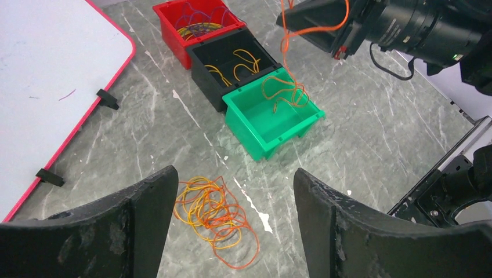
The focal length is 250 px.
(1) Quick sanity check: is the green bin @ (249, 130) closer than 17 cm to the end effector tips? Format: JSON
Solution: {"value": false}
